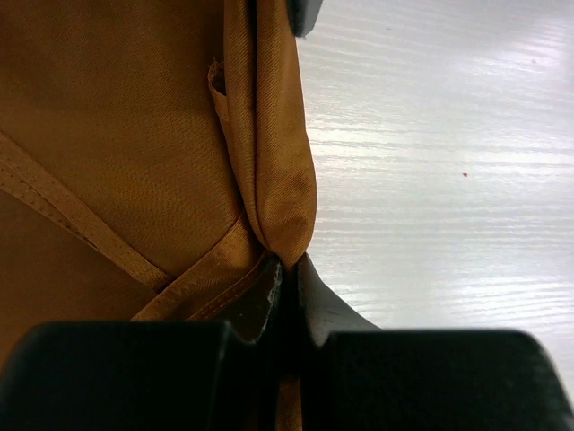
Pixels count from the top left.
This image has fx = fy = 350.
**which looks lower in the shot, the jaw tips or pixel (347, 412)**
In the shot, pixel (347, 412) appears lower than the jaw tips.

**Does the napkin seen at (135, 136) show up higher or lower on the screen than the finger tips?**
The napkin seen at (135, 136) is higher in the 2D image.

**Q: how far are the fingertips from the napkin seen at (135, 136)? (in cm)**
Distance is 7.8 centimeters.

